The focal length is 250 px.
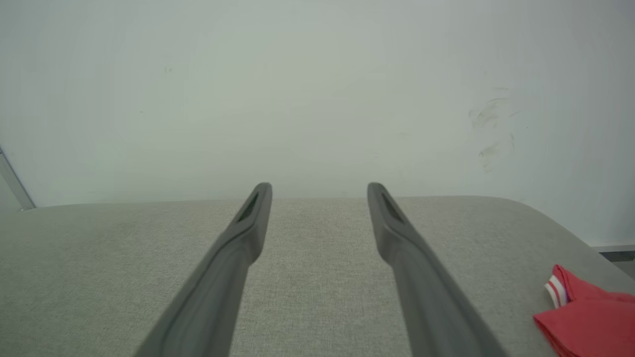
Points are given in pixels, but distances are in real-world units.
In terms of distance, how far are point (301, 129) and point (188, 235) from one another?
34.0cm

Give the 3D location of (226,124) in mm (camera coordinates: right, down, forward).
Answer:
(-221, -126, 598)

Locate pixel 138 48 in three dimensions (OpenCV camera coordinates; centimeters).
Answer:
(-41.2, -29.4, 54.8)

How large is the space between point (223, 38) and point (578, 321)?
26.77 inches

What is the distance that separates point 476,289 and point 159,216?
0.476 m

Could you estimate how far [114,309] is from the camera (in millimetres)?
244

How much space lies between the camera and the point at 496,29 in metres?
0.474

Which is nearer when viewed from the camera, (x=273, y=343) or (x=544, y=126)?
(x=273, y=343)

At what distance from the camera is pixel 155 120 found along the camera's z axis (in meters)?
0.612

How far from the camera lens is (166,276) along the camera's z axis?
283 mm

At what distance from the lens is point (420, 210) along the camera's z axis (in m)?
0.396

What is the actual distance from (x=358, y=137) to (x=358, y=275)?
378mm

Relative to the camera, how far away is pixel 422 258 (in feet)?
0.230

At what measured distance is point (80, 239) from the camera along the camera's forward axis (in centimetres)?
36.7

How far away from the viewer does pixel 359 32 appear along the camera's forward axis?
49.8 cm

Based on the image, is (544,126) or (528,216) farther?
(544,126)

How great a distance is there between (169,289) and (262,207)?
25.0 centimetres

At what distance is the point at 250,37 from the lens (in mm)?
518

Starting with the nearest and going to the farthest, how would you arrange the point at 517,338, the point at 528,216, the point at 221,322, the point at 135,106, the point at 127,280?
the point at 221,322
the point at 517,338
the point at 127,280
the point at 528,216
the point at 135,106

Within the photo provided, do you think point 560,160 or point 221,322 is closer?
point 221,322

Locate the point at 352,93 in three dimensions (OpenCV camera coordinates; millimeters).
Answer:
(82, -185, 545)

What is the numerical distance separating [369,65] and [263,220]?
0.516 m

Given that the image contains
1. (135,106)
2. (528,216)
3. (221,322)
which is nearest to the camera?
(221,322)
